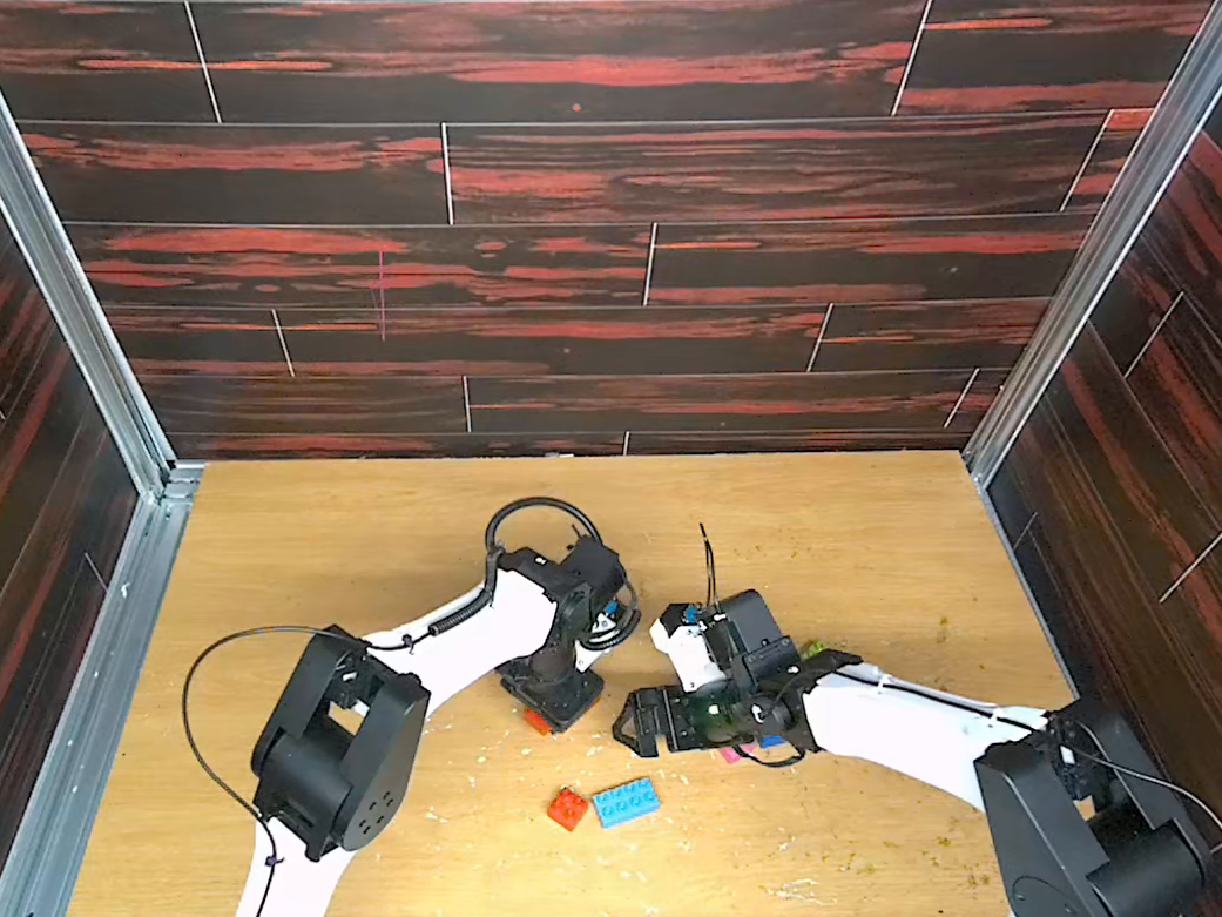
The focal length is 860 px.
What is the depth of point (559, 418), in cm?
118.4
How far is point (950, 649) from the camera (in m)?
1.041
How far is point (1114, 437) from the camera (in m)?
0.978
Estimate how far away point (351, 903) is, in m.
0.858
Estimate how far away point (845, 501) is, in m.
1.200
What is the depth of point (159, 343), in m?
1.087
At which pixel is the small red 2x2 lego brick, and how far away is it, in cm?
(566, 807), 90.1 cm
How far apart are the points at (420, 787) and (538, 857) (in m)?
0.147
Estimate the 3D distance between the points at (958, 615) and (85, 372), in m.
1.135
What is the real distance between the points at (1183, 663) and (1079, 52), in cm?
61.0
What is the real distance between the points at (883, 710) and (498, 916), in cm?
44.9
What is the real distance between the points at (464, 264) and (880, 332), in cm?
52.6
